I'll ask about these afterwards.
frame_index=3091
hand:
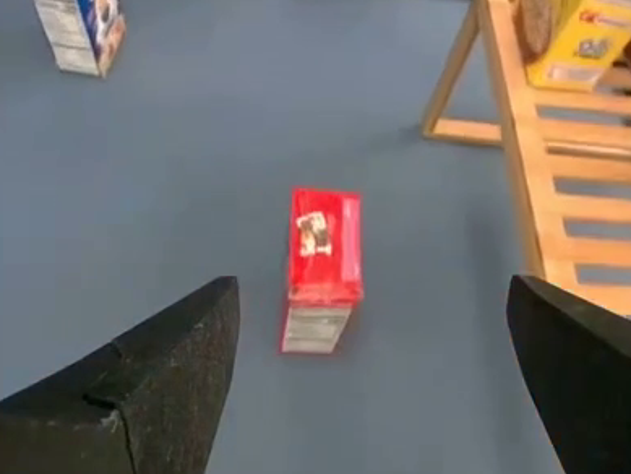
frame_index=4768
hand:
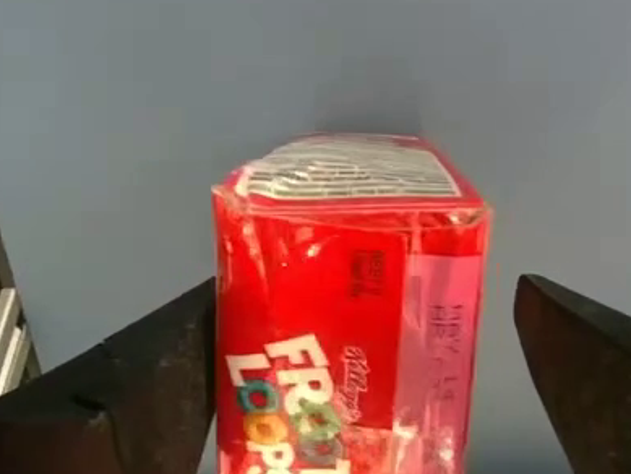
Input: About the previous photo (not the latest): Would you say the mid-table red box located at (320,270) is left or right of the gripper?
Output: left
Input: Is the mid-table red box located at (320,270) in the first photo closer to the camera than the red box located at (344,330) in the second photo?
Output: no
